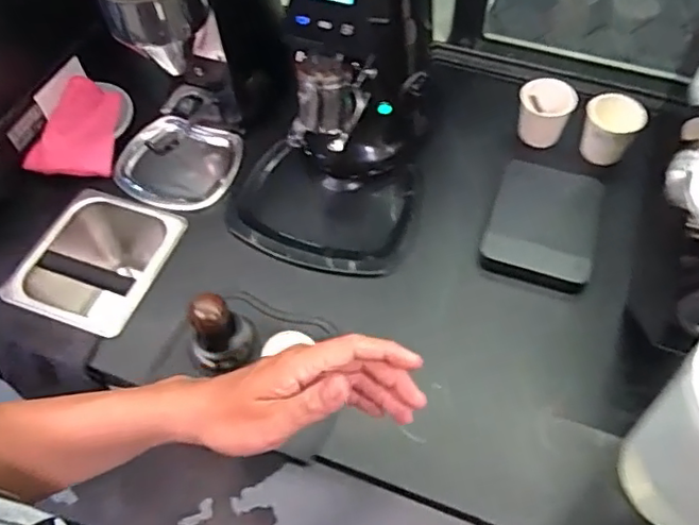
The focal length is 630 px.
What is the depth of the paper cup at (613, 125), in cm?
88.1
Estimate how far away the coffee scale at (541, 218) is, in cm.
80.9
